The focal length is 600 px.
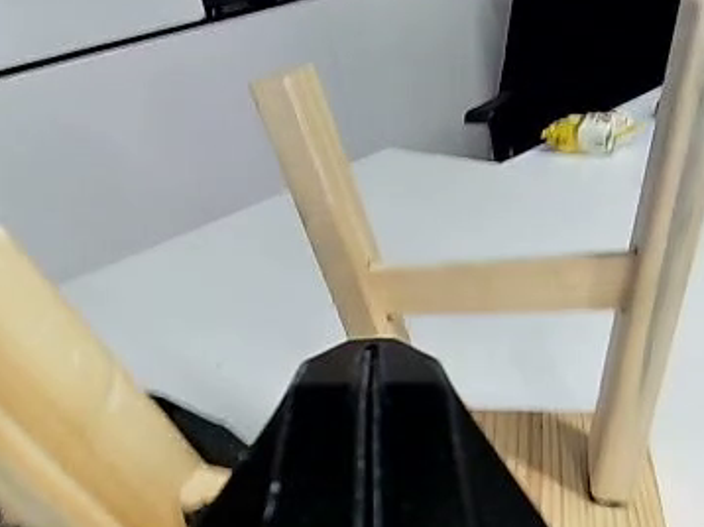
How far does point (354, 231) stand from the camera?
24.5 cm

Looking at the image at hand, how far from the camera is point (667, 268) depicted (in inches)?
8.03

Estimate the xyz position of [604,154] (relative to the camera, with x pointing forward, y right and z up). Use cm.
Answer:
(72.1, 30.6, 13.2)

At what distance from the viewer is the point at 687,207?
0.632ft

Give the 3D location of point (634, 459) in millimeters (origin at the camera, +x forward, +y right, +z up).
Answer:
(247, 123, -85)

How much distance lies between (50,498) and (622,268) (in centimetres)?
19.1

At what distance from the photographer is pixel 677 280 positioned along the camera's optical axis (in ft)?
0.676

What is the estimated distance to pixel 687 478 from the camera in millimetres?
286

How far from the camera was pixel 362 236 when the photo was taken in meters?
0.248

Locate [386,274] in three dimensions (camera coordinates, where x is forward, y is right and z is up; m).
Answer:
(0.249, 0.014, -0.005)

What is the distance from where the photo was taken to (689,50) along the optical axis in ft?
0.576

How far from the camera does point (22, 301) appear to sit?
0.425 ft

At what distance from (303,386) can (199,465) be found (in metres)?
0.099

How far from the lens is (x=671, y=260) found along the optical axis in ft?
0.663
